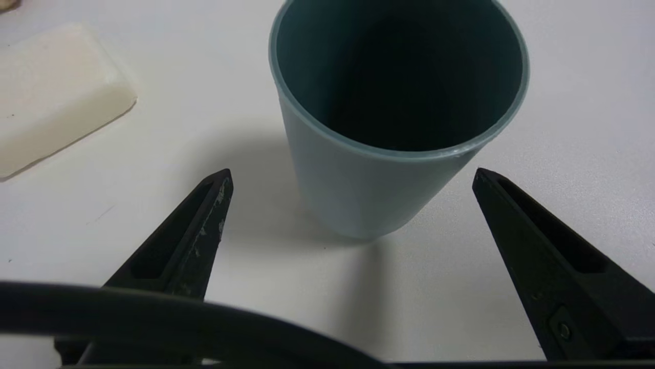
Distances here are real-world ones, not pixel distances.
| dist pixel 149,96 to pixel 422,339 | 21.1cm. |
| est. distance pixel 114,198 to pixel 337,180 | 14.8cm. |
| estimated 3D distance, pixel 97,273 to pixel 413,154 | 17.3cm. |
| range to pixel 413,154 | 7.6cm. |
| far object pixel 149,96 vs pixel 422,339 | Pixel 149,96. |
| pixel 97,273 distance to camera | 16.7cm. |
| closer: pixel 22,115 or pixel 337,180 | Pixel 337,180. |
